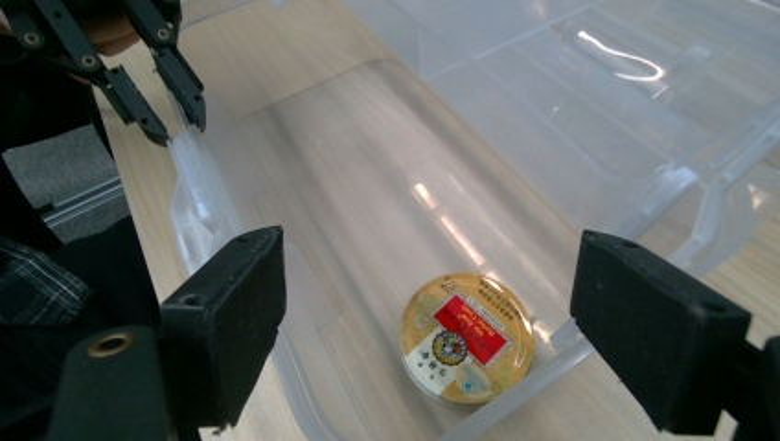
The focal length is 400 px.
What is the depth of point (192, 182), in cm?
19.1
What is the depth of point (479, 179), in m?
0.296
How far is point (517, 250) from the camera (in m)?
0.260
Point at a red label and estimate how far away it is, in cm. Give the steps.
Pixel: (466, 337)
Endpoints: (445, 302), (496, 353)
Size in the image = √((496 - 445)² + (353 - 302)²) = 72 px
Real size ≈ 3.6 cm
Distance from the camera = focal length · real size / size in the image = 400 · 3.6 / 72 = 20.0 cm
